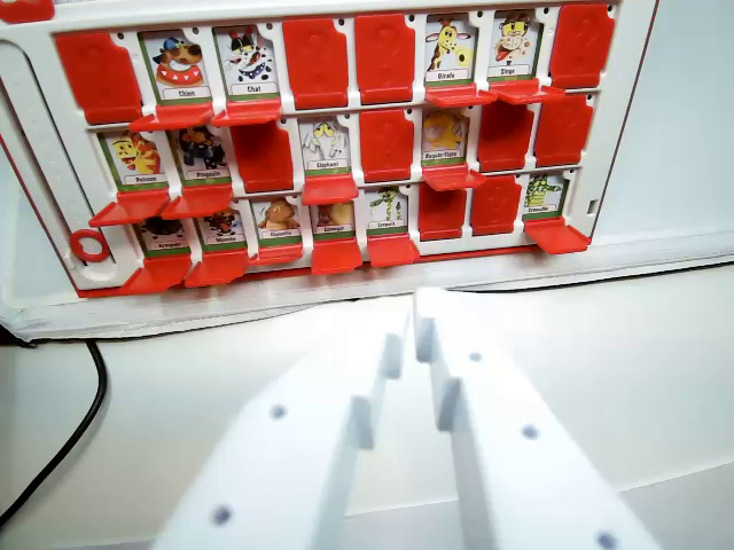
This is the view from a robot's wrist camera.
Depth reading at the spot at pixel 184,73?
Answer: About 18.3 cm.
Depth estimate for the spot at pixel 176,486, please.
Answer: About 22.7 cm.
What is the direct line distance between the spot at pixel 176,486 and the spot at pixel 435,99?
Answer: About 25.3 cm.
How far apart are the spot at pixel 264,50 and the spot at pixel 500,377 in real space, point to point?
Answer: About 17.7 cm.
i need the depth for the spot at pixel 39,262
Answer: About 24.5 cm.
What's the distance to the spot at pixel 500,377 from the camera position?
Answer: About 7.0 cm.
